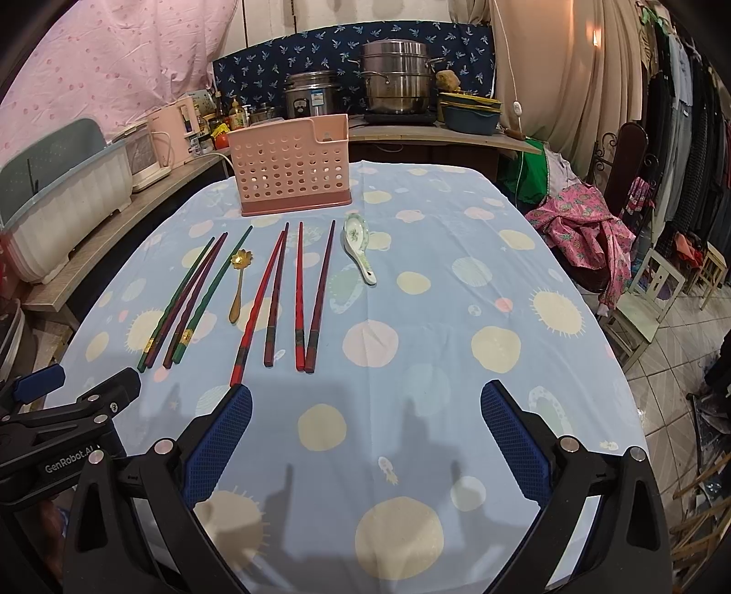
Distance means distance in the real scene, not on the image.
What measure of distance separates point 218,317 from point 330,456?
7.17 inches

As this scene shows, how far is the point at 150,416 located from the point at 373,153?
3.246ft

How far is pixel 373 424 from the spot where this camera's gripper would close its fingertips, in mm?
70

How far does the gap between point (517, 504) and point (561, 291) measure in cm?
23.6

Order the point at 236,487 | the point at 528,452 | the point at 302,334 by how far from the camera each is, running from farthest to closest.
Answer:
1. the point at 302,334
2. the point at 236,487
3. the point at 528,452

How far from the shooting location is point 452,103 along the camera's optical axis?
0.771 m

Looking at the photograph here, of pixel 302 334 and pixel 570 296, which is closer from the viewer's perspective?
pixel 302 334

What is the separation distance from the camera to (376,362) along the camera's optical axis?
220 millimetres

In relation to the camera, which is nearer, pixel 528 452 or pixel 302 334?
pixel 528 452

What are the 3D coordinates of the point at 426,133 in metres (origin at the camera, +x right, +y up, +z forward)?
(0.197, 0.585, 0.810)

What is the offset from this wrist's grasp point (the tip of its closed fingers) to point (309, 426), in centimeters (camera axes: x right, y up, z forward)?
(-4.2, -4.7, 5.4)

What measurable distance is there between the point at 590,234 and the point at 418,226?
787 mm

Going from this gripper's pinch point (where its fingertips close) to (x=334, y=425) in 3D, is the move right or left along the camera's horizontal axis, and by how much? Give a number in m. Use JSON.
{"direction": "left", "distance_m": 0.024}

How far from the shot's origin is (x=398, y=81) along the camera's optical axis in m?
0.803

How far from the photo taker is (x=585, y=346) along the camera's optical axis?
0.213m

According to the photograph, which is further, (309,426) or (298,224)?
(298,224)

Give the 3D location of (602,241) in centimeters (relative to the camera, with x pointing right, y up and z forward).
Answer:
(83.9, 23.3, 73.2)

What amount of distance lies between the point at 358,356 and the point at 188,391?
153 mm

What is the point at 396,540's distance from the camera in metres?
0.125

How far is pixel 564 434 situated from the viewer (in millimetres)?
159

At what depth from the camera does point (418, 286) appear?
0.281 metres

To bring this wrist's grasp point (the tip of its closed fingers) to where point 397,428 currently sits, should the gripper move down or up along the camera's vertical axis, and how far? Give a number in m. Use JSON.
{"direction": "down", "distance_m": 0.046}

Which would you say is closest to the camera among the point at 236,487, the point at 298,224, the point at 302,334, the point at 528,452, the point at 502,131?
the point at 528,452

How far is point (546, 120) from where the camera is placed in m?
0.970

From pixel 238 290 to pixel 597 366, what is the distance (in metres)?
0.377

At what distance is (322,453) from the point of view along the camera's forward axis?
169mm

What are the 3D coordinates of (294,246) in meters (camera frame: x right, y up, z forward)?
(-0.092, 0.076, 0.344)
